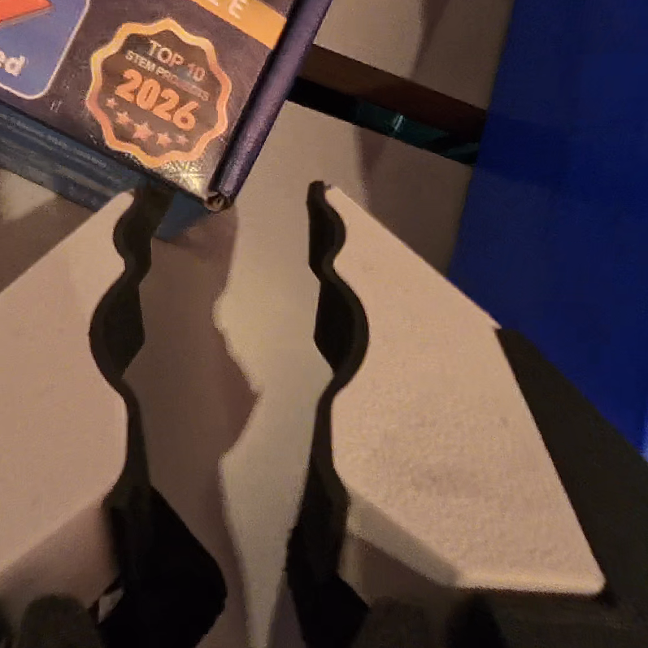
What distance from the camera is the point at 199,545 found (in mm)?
206

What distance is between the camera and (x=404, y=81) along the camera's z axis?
21.9 centimetres

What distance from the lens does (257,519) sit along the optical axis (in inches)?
8.39

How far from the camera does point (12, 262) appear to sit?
176 millimetres

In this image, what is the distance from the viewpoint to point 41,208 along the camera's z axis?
17.6 centimetres

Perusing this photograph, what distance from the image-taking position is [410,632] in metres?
0.062

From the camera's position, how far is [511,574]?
0.069m

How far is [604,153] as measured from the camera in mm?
161
